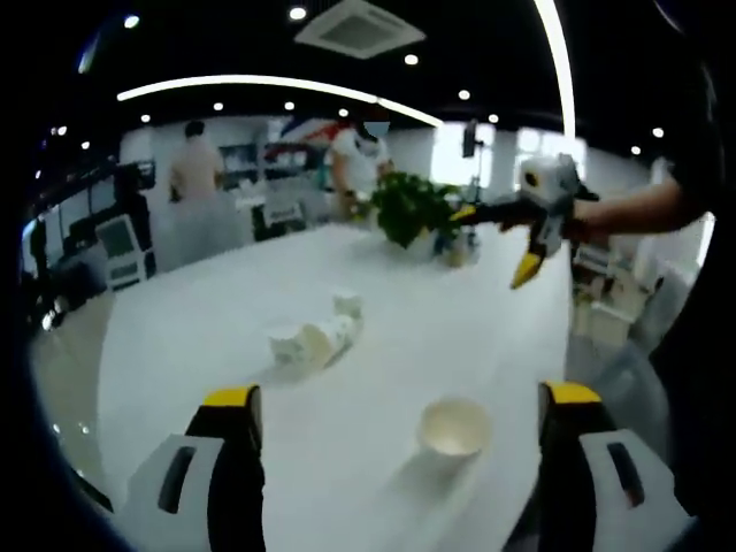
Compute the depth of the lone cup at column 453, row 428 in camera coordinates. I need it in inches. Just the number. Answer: 8.2
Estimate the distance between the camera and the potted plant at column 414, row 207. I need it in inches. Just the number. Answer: 28.5
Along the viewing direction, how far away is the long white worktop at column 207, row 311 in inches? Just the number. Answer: 19.3
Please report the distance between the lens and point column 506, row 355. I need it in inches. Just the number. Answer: 17.2
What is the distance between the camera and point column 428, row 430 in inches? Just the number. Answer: 8.0
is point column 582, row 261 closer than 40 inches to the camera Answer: No
